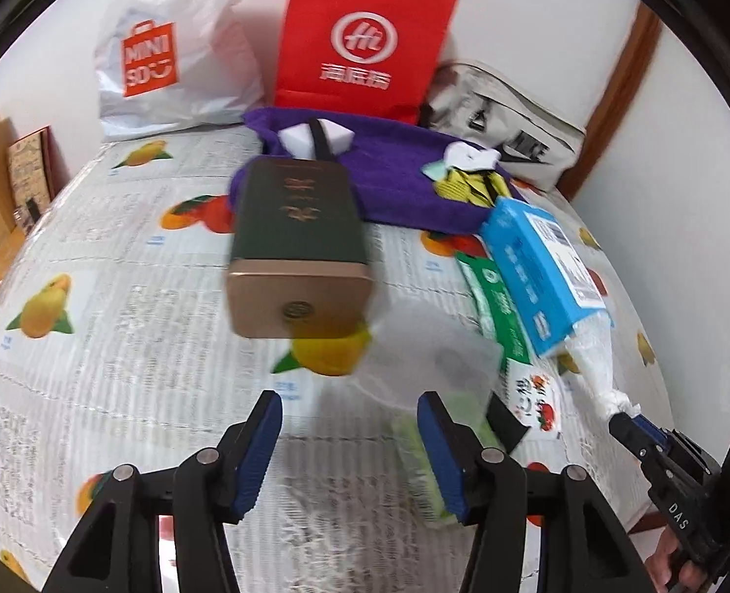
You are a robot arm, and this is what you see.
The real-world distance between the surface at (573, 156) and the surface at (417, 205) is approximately 19.1 in.
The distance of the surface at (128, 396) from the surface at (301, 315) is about 4.8 in.
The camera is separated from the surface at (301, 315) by 6.8 in.
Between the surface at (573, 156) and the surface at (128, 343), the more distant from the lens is the surface at (573, 156).
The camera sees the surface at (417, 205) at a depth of 10.6 in.
